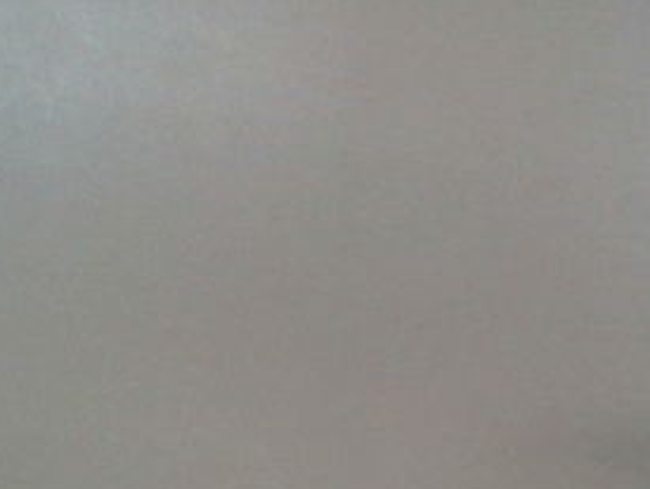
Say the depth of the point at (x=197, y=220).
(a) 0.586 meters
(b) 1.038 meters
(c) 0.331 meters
a
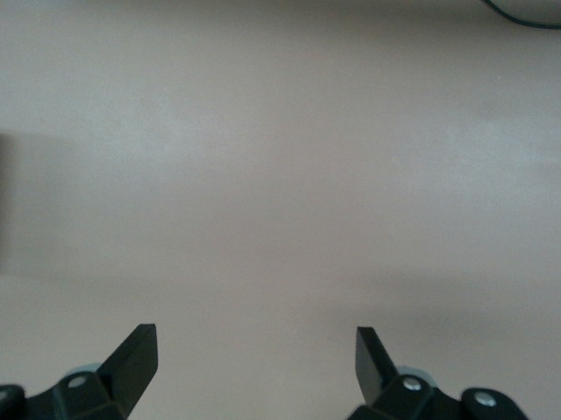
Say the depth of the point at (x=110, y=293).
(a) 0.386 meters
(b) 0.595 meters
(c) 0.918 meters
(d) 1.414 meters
b
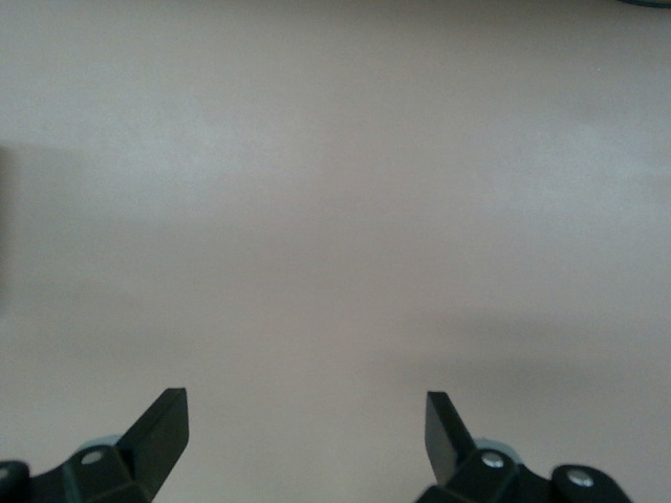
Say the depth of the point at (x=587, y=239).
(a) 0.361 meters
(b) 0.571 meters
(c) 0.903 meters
b
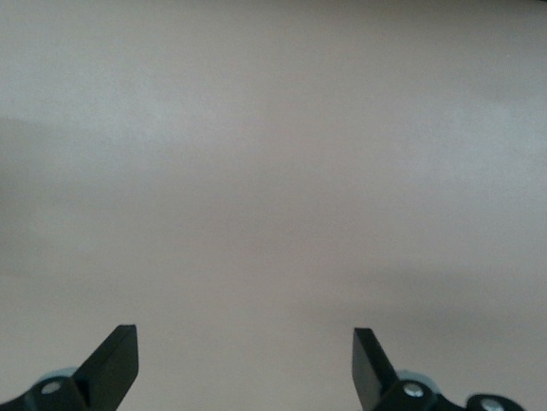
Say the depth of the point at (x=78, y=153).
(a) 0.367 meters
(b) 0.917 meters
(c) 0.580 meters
c
